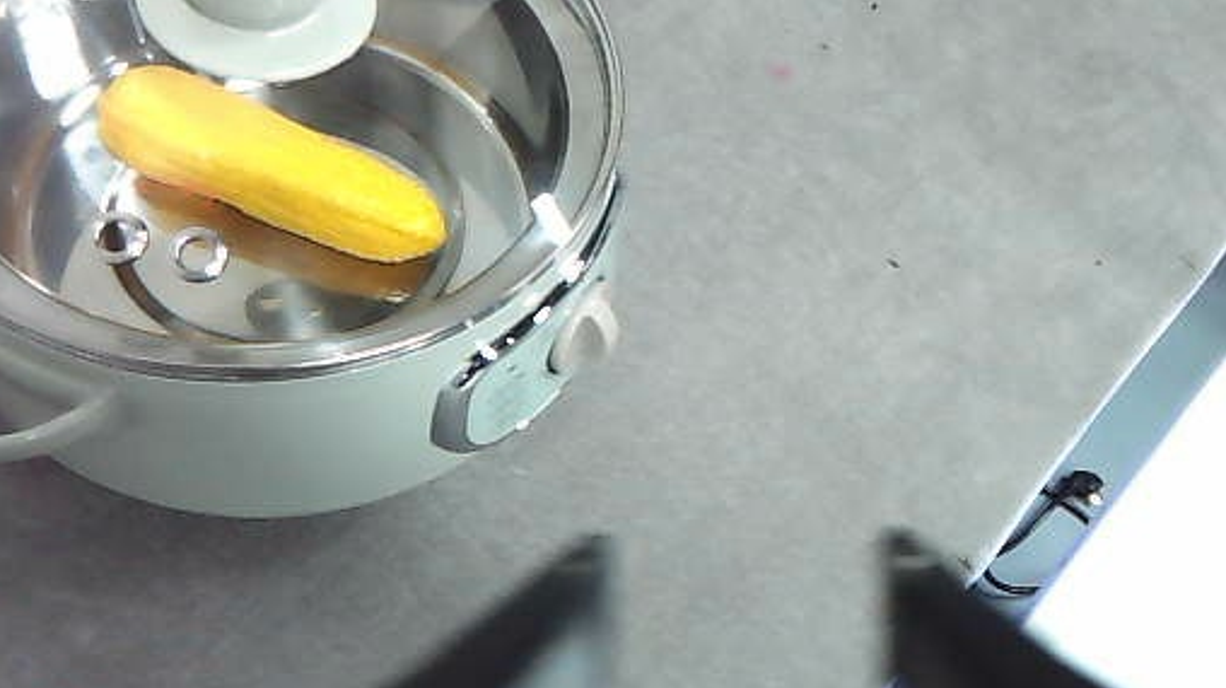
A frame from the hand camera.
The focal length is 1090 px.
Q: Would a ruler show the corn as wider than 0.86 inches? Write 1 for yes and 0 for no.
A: 1
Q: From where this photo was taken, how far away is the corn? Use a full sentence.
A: From the viewpoint of this photo, the corn is 15.9 inches away.
